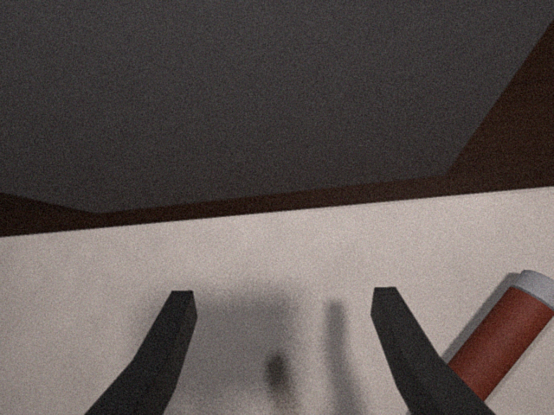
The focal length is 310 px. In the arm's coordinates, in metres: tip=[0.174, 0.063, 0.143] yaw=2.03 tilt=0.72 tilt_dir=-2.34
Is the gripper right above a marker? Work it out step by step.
Marker: at (505, 333)
Where the gripper would land, going straight down: (314, 293)
Offset right in the picture: about 0.076 m
Offset up in the picture: about -0.013 m
Picture right, in the arm's axes = (cos(yaw), sin(yaw)) = (cos(2.03), sin(2.03)) = (-0.443, 0.896)
Picture up, in the arm's axes = (-sin(yaw), cos(yaw)) = (-0.896, -0.443)
Move = offset right * picture right + offset up * picture up = 0.076 * (-0.443, 0.896) + (-0.013) * (-0.896, -0.443) = (-0.022, 0.074) m
Goal = tip + move = (0.174, 0.063) + (-0.022, 0.074) = (0.152, 0.137) m
Distance to move = sqrt((-0.022)^2 + 0.074^2) = 0.077 m
Lined up (within 0.02 m)? 0.077 >= 0.02, so no
